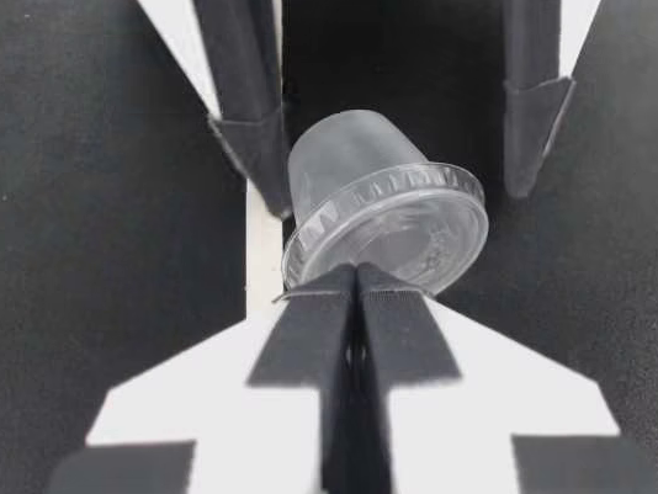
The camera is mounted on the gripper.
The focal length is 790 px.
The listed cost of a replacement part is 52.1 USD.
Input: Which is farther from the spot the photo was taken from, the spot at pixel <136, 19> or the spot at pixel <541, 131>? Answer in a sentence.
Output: Of the spot at pixel <136, 19> and the spot at pixel <541, 131>, the more remote from the camera is the spot at pixel <136, 19>.
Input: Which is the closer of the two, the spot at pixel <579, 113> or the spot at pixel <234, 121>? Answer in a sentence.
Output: Between the spot at pixel <579, 113> and the spot at pixel <234, 121>, the one closer to the camera is the spot at pixel <234, 121>.
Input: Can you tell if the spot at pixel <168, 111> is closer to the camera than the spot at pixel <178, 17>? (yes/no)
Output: no
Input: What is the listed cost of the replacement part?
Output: 52.1 USD
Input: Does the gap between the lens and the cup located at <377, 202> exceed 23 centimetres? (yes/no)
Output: no
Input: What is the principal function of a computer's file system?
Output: A file system organises how data is stored on and retrieved from a storage device.
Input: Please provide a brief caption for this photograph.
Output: Clear plastic cup near gripper fingers
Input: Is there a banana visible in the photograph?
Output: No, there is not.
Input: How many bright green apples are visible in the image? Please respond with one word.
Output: Zero
